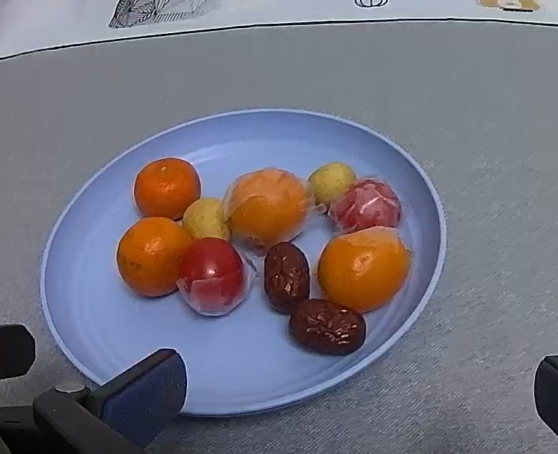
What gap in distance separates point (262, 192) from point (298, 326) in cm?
6.9

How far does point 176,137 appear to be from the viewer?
12.82 inches

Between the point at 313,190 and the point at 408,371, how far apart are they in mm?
113

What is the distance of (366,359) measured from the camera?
197 mm

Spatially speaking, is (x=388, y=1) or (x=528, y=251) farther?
(x=388, y=1)

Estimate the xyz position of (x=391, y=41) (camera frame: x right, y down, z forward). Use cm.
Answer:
(9.1, -15.6, 42.8)

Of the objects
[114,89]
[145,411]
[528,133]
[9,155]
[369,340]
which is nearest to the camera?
[145,411]

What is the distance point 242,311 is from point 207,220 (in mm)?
48

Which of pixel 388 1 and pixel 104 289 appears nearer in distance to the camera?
pixel 104 289

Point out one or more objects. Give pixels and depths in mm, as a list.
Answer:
- light blue plate (237, 383): 224 mm

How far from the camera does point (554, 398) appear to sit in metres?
0.111

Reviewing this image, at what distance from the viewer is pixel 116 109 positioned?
407 mm

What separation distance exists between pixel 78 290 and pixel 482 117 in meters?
0.271

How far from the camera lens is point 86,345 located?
23.6 centimetres

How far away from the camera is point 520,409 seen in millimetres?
194

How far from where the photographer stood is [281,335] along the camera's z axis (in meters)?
0.237

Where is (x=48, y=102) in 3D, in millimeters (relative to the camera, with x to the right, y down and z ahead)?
(-204, -106, 435)

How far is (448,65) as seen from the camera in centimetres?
39.1
